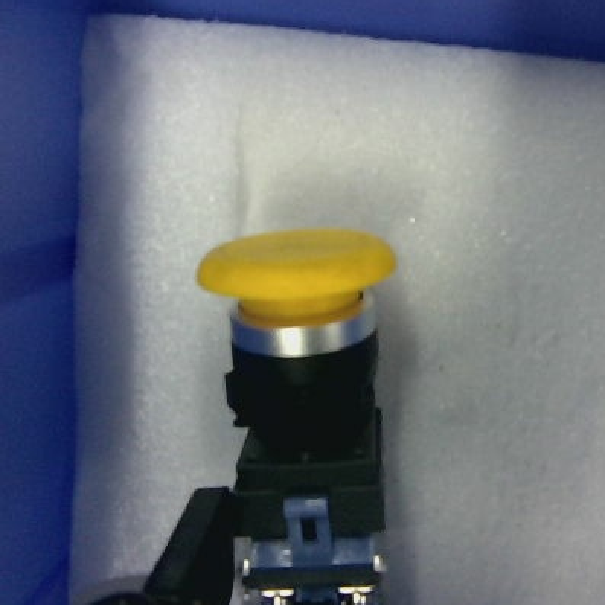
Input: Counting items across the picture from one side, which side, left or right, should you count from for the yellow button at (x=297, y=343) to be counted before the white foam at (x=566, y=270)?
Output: Left
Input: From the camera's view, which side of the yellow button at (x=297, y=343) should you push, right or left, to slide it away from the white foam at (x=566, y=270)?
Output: Right
